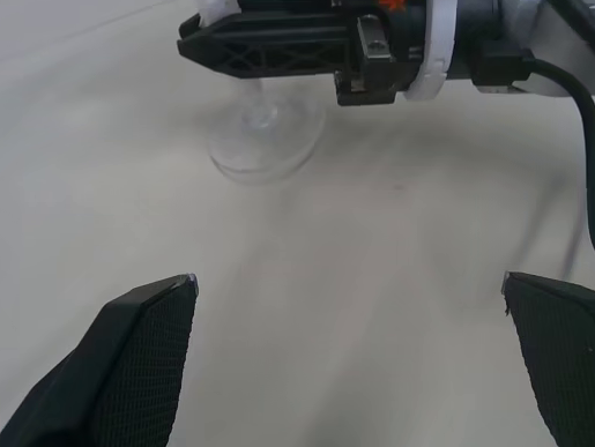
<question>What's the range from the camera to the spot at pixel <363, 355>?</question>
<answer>The depth is 7.4 inches.</answer>
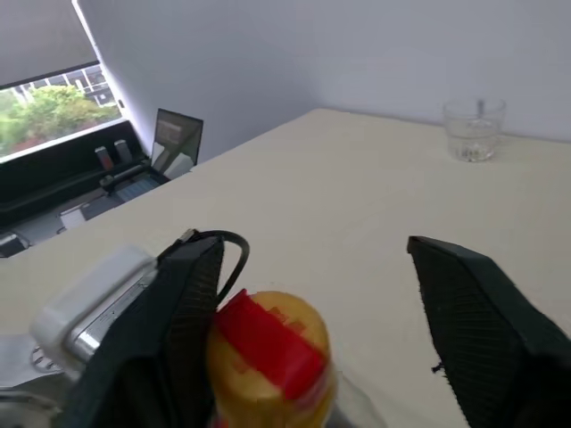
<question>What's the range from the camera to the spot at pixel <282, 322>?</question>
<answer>The depth is 3.3 inches.</answer>
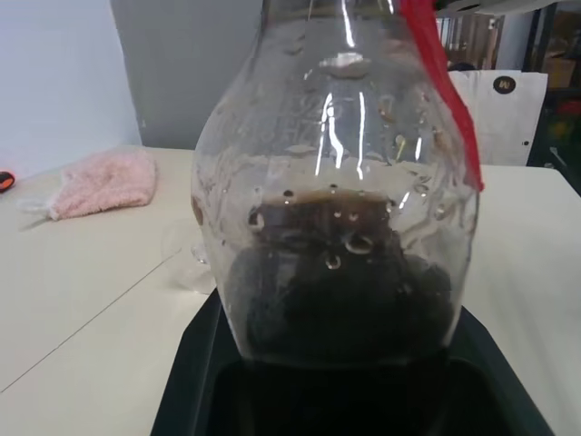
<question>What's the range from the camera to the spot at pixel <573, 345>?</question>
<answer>The depth is 8.5 inches.</answer>
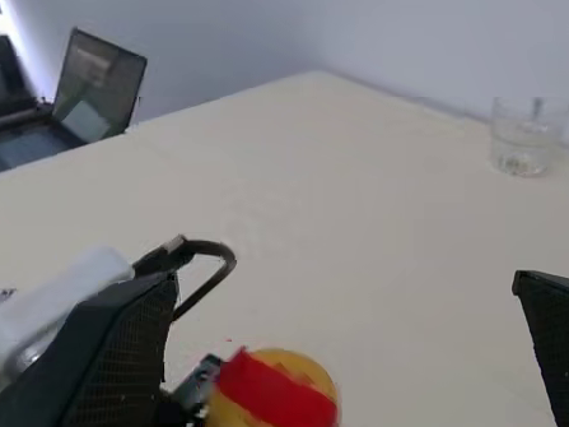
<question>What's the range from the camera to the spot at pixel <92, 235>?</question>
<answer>The depth is 20.5 inches.</answer>
